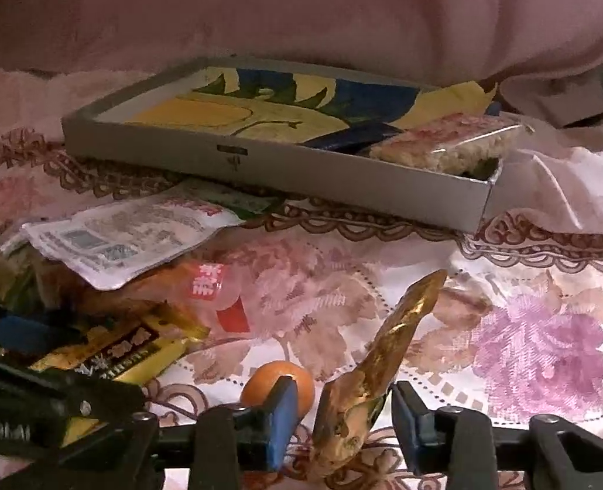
How far do you reckon pixel (436, 189) is from pixel (126, 297)? (in cm) Digits only.
18.3
Tell me the distance from the viewpoint to pixel (147, 114). (in cm) Digits only.
43.6
Pixel (594, 394): less than 33 centimeters from camera? Reply YES or NO.
YES
Quick check: how far is pixel (435, 100) from pixel (518, 87)? (in cm) Digits only.
13.6
Does pixel (435, 100) or pixel (436, 189) sit farther from the camera?
pixel (435, 100)
So how much further back is pixel (518, 87) than pixel (126, 297), then? (in cm) Digits only.
27.5
What is the distance between pixel (147, 114) and pixel (594, 394), measured point to point? (in cm) Digits only.
46.0
